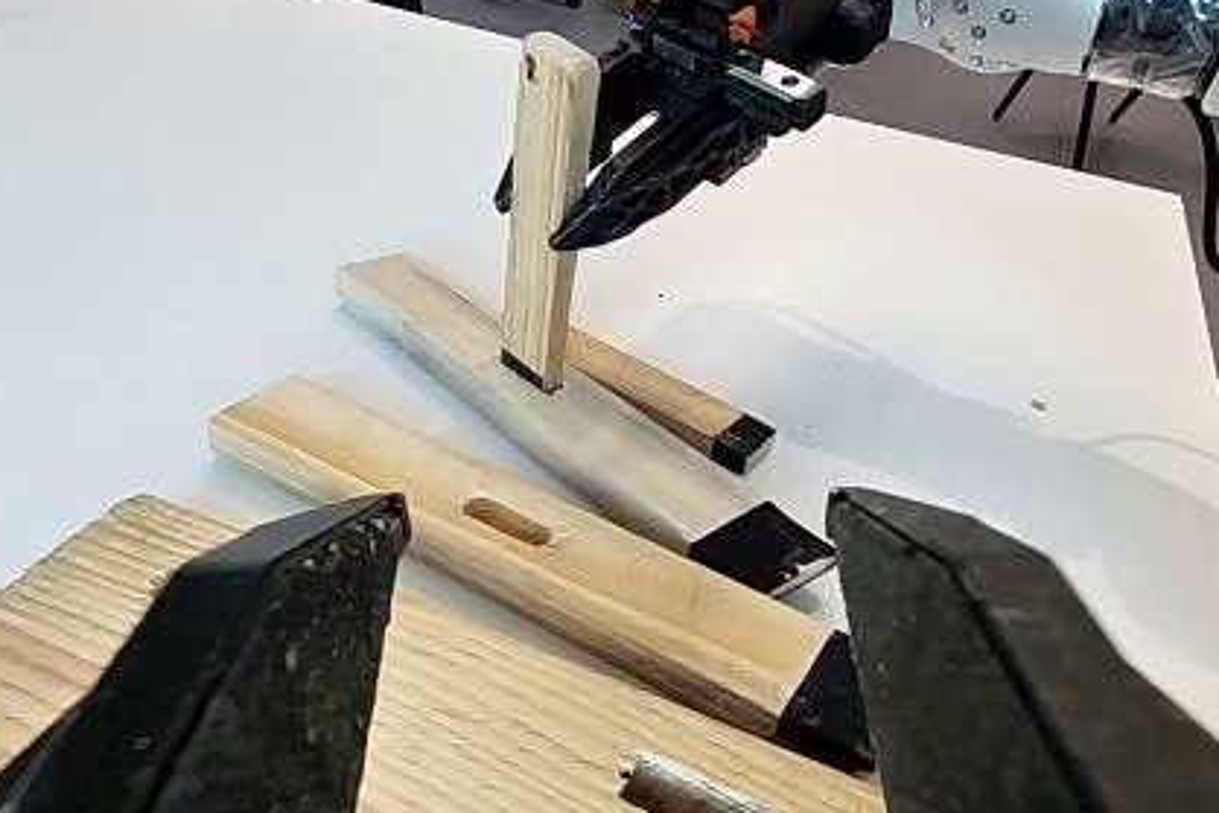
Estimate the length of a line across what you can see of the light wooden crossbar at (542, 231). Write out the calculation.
Real size ≈ 11.6 cm
Endpoints: (528, 381), (562, 39)
Apparent size = sqrt((562 - 528)^2 + (381 - 39)^2) = 344 px
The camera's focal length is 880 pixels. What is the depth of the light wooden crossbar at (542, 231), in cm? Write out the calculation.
Distance = focal length * real size / apparent size = 880 * 11.6 / 344 = 29.7 cm
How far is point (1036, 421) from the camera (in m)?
0.38
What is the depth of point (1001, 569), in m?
0.07
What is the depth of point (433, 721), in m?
0.21
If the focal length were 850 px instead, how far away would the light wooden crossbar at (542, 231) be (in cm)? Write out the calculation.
Distance = focal length * real size / apparent size = 850 * 11.6 / 344 = 28.7 cm
